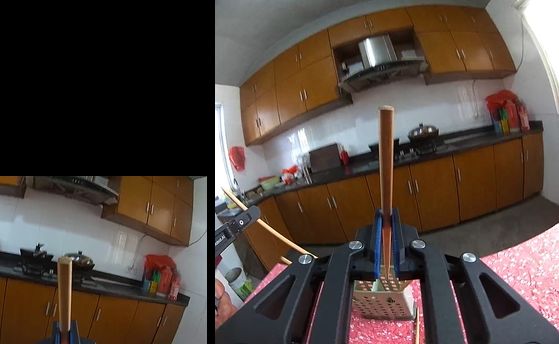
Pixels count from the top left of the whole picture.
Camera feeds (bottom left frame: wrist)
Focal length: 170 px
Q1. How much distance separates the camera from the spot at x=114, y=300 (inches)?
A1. I'd say 57.7 in.

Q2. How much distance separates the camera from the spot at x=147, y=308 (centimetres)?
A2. Approximately 161.8 cm.

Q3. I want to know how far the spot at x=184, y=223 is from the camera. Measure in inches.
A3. Around 78.9 in.

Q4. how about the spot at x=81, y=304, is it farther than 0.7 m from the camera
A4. yes

